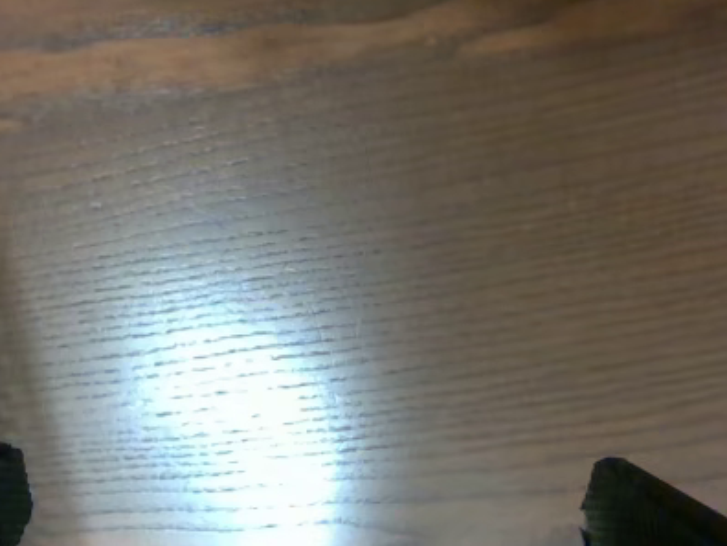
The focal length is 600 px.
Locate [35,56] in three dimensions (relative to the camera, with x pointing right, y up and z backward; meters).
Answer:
(-0.101, 0.067, -0.173)

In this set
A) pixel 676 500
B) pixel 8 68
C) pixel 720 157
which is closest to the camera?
pixel 676 500

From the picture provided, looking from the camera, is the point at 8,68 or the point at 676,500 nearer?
the point at 676,500

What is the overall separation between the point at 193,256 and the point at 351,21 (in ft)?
0.295

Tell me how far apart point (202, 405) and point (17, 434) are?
74 millimetres

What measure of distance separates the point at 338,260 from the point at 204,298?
0.048 meters

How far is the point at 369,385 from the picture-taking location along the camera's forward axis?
21.8cm

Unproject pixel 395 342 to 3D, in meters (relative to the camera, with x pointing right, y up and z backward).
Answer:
(0.011, -0.025, -0.213)

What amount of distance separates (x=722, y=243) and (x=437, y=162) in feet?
0.324

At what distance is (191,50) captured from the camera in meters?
0.177

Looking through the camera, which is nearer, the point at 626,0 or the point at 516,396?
the point at 626,0

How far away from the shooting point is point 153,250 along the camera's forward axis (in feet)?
0.643

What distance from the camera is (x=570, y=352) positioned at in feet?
0.716

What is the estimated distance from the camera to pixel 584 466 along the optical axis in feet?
0.770

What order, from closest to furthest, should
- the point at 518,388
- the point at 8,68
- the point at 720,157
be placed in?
1. the point at 8,68
2. the point at 720,157
3. the point at 518,388

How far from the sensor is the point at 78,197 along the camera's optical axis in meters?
0.188

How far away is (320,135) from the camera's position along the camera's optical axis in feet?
0.616

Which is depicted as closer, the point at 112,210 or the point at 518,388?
the point at 112,210

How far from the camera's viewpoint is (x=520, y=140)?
7.60 inches

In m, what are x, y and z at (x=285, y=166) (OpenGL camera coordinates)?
(-0.025, 0.034, -0.190)

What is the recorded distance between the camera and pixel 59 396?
21.1 cm

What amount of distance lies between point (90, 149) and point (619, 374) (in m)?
0.198

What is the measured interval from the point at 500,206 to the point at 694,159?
6.1 cm
